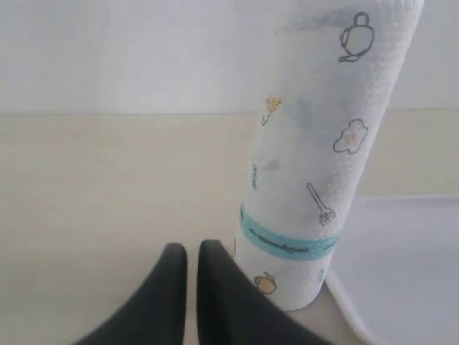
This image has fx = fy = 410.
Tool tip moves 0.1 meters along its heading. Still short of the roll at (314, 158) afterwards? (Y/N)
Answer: Y
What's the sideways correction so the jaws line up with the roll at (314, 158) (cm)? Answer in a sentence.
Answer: The lateral move that lines the hand up with the roll at (314, 158) is 7.7 centimeters to the right.
